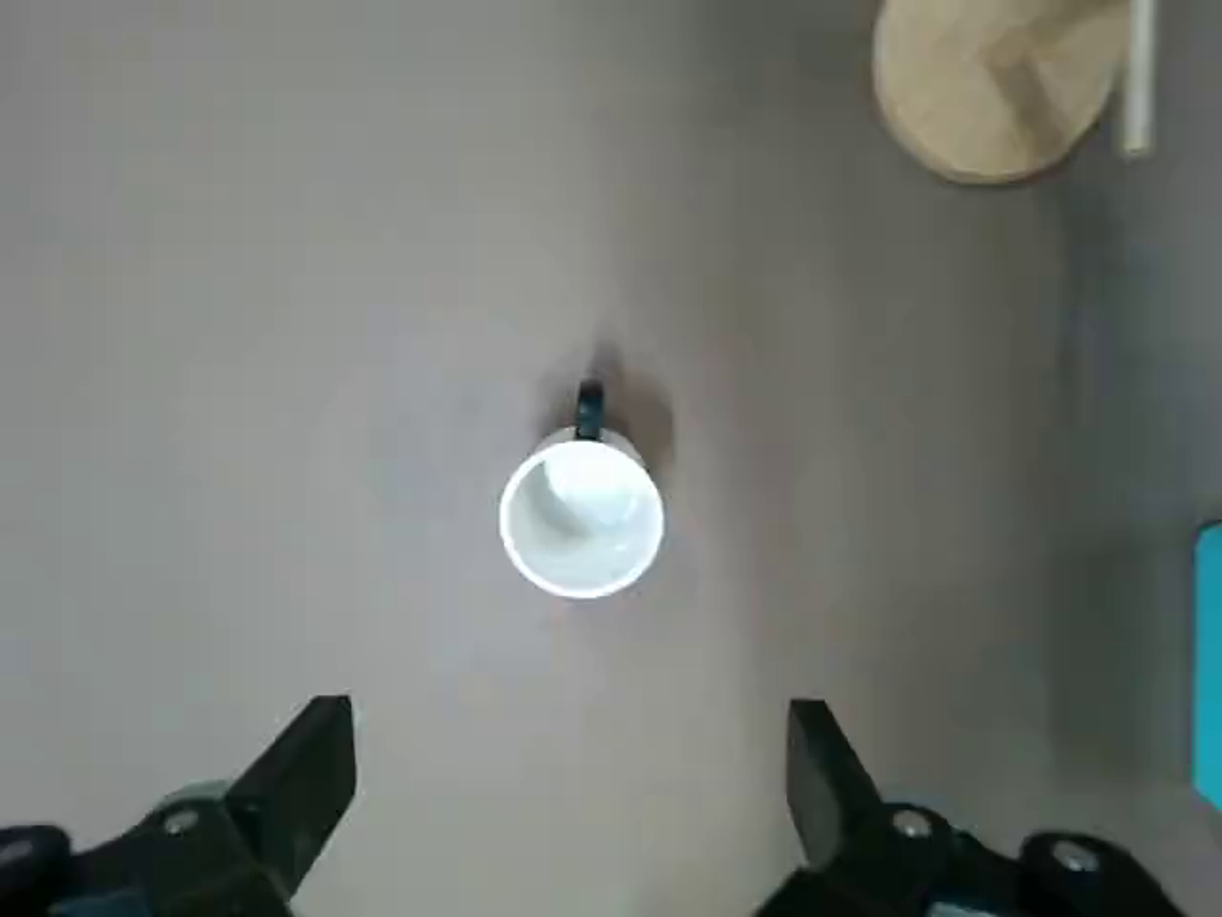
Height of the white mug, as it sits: 0.078 meters
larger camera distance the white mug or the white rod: the white mug
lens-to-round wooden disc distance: 0.451 meters
